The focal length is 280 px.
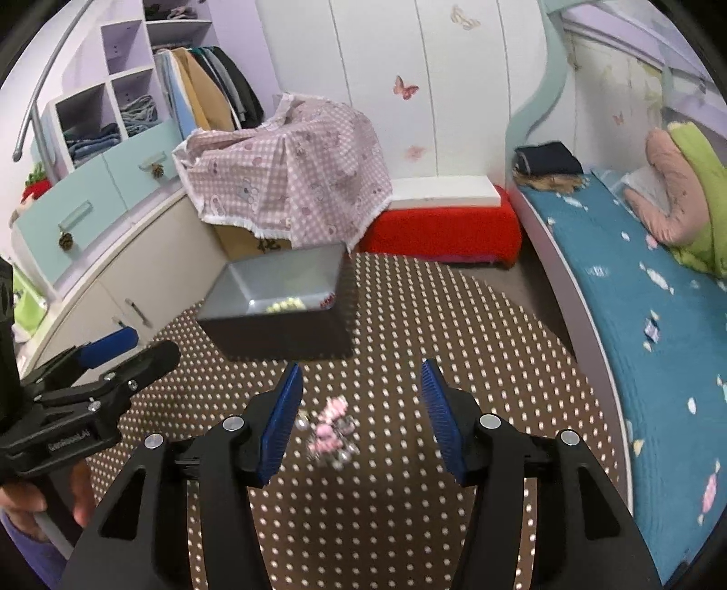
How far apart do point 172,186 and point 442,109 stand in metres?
1.268

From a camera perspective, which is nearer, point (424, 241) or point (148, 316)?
point (148, 316)

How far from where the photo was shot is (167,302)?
784 mm

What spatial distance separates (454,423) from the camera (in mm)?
77

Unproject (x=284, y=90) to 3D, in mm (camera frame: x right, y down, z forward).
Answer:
(-386, -1114, 1134)

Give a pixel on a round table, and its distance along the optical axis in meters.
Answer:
(409, 318), 0.276 meters

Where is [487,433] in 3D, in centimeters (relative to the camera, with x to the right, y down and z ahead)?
(3.7, 3.7, 6.7)

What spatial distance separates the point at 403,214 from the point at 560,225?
671mm

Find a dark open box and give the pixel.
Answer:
(277, 313)

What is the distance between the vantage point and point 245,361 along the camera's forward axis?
0.908ft

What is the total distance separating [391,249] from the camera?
1.331 m

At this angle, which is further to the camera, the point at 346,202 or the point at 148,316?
the point at 346,202

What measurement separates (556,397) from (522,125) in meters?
1.436

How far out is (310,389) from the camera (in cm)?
24.0

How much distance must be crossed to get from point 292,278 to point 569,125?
5.233 ft

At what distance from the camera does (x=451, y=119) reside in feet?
3.716

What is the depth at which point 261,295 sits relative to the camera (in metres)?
0.338

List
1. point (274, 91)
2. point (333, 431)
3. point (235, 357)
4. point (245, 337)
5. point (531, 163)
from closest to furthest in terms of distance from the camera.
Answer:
point (333, 431) → point (245, 337) → point (235, 357) → point (531, 163) → point (274, 91)

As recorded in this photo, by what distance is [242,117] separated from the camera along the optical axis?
1.044m
